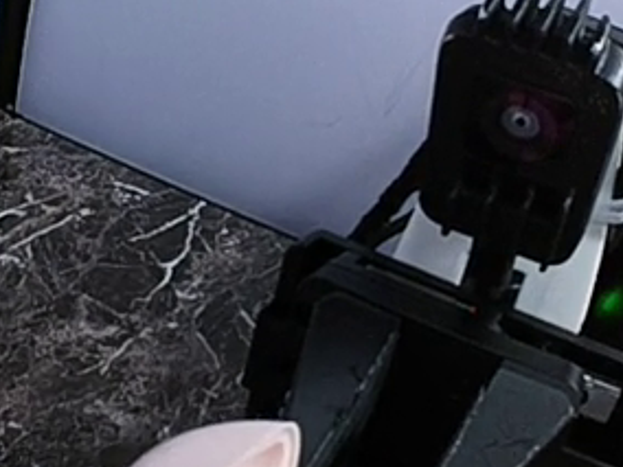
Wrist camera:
Prompt: Point (189, 422) vs point (540, 233): is the first one nearer the camera?
Response: No.

Prompt: Which is nearer to the camera, would you say: point (38, 362) or point (597, 121)?
Response: Point (597, 121).

Prompt: Tell me how far into the scene point (341, 47) sits, measured from the camera. Report lengths in meters.
Response: ~0.742 m.

